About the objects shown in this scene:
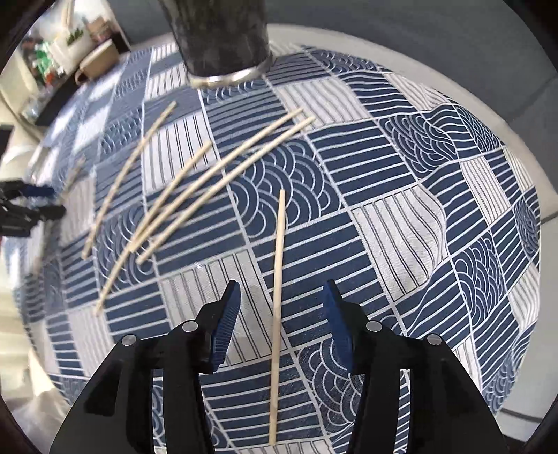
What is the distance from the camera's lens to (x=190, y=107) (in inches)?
7.38

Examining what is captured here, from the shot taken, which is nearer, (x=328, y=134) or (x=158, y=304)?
(x=158, y=304)

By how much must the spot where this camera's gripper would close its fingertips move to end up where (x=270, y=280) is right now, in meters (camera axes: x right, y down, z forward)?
(-0.006, -0.005, 0.008)

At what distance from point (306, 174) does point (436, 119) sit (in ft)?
0.598

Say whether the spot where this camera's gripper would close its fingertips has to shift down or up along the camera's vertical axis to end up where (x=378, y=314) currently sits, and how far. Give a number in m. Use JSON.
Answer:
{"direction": "down", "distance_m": 0.019}

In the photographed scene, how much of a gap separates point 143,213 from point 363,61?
31.3 cm

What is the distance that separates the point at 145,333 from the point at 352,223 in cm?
17.6

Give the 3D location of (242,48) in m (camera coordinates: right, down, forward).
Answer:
(-0.037, -0.188, 0.158)

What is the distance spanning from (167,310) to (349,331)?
0.125m

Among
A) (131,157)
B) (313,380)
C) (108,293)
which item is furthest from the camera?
(131,157)

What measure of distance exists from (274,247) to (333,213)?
1.86 inches

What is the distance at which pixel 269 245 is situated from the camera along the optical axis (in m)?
0.143

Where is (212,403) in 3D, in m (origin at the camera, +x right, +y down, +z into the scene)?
(-0.048, 0.124, 0.113)

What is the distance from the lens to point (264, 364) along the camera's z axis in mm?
122

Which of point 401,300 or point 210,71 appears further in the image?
point 210,71

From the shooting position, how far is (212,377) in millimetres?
119

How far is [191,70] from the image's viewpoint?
18.1 centimetres

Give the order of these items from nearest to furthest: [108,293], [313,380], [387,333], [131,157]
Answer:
[387,333] < [313,380] < [108,293] < [131,157]

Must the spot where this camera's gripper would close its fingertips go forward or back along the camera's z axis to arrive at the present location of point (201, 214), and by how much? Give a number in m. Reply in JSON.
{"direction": "forward", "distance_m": 0.023}

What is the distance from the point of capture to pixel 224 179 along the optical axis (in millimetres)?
158

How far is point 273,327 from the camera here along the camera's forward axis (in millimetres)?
128

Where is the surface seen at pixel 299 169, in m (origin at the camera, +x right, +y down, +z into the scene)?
(0.015, -0.047, 0.158)

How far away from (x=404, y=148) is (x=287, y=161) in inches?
4.34

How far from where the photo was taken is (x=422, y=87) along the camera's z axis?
0.618ft

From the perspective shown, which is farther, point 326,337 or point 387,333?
point 326,337

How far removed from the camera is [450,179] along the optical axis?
150 millimetres

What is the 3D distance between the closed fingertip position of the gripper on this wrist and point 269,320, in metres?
0.021
